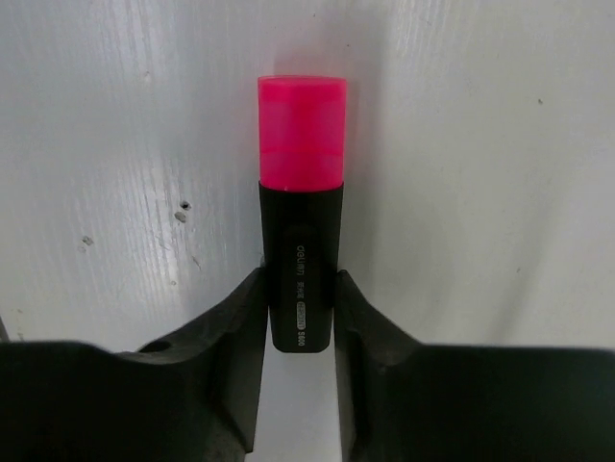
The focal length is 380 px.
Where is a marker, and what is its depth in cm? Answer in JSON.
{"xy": [302, 110], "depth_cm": 10.4}
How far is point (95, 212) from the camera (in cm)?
13.7
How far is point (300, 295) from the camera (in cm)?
13.5
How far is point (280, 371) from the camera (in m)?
0.173
